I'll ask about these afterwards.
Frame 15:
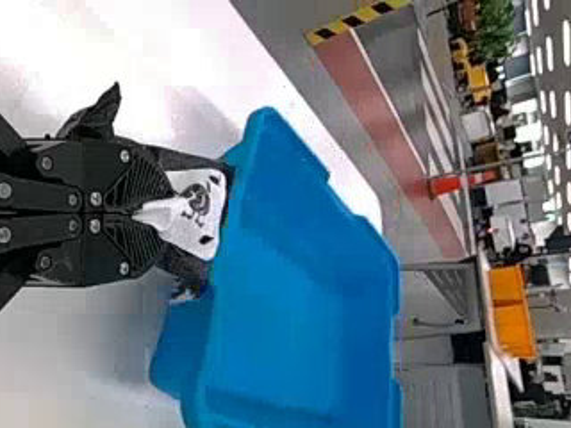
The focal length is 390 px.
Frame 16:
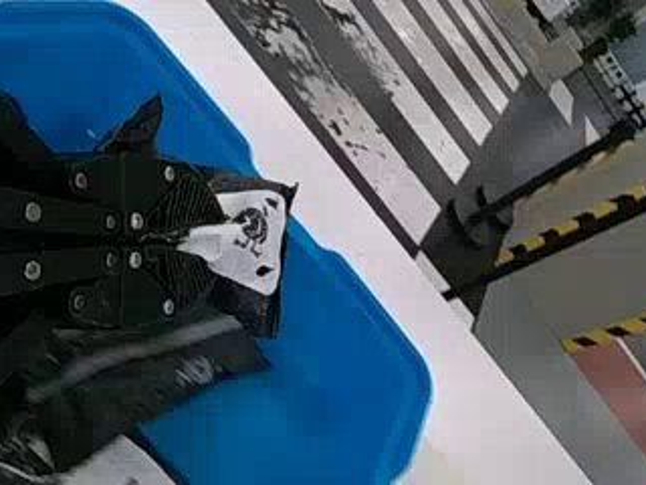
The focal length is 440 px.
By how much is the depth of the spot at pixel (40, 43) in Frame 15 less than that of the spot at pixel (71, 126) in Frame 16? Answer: 38 millimetres
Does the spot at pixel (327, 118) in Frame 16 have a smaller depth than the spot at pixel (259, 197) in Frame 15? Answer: No
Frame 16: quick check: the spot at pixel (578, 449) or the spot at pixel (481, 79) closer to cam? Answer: The spot at pixel (578, 449)
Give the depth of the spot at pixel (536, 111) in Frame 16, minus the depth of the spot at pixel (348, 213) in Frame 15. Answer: 4233 millimetres
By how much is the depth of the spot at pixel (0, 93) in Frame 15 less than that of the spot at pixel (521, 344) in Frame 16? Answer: 1911 millimetres
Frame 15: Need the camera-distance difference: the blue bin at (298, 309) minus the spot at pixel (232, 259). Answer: 80 millimetres
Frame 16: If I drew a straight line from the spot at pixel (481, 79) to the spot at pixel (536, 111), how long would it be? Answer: 1288 millimetres
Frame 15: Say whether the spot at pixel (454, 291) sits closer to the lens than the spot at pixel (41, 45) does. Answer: No
